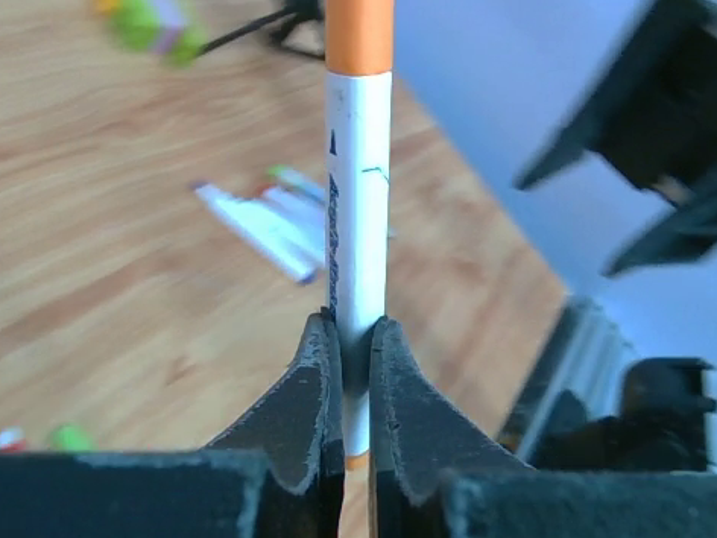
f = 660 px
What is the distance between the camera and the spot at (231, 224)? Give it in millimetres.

About 467 millimetres.

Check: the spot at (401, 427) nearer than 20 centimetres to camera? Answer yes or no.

Yes.

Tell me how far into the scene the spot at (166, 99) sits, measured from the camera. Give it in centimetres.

I'd estimate 48.7 centimetres.

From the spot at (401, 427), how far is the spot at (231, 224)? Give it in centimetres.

Somewhere around 39.6 centimetres.

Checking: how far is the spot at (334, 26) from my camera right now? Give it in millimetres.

Around 116 millimetres.

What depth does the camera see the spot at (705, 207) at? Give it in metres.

The camera is 0.304 metres from the spot at (705, 207).

